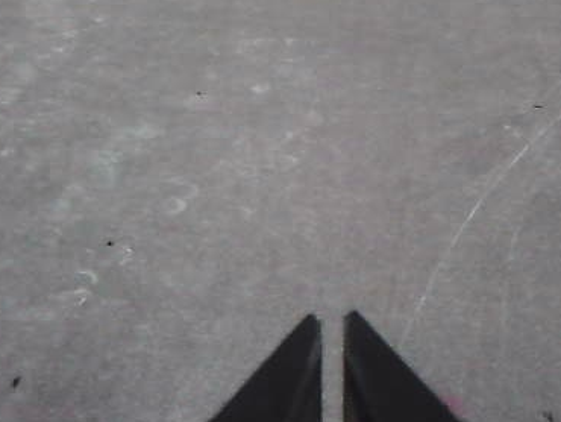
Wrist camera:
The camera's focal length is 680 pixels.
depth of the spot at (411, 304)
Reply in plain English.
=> In this image, the depth of the spot at (411, 304) is roughly 12.1 inches.
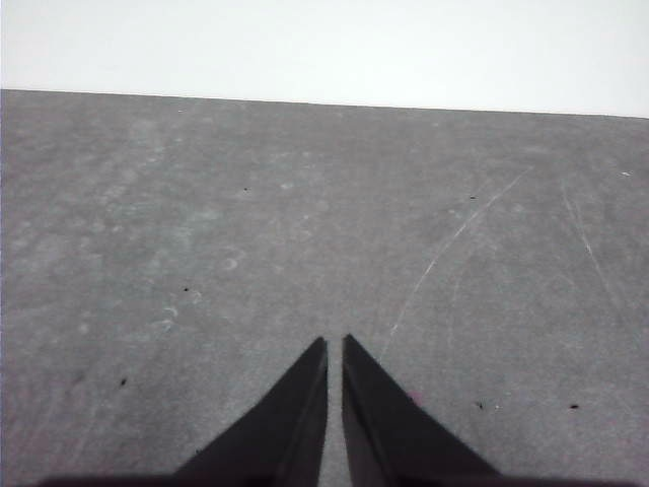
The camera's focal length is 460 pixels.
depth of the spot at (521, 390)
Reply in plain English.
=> In this image, the depth of the spot at (521, 390) is roughly 10.6 inches.
